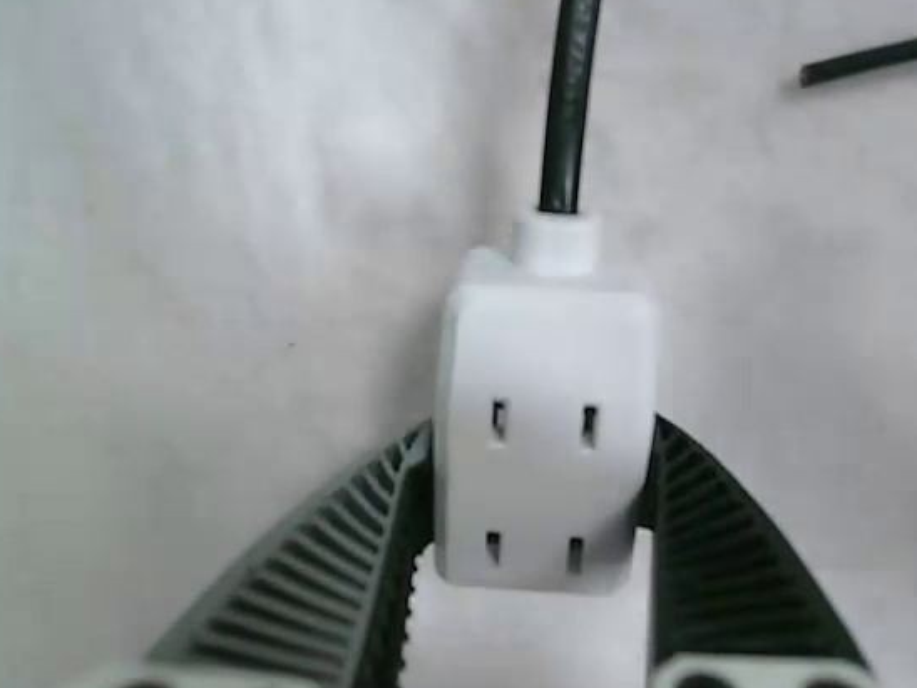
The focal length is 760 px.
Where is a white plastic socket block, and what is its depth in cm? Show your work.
Position in the image: (548, 374)
Edge pixels: (530, 588), (560, 216)
Size in the image = √((560 − 530)² + (588 − 216)²) = 373 px
Actual size ≈ 5.1 cm
Distance from the camera = focal length × actual size ÷ size in the image = 760 × 5.1 ÷ 373 = 10.4 cm
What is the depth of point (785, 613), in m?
0.082
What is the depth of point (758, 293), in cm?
11.1
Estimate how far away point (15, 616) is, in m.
0.144
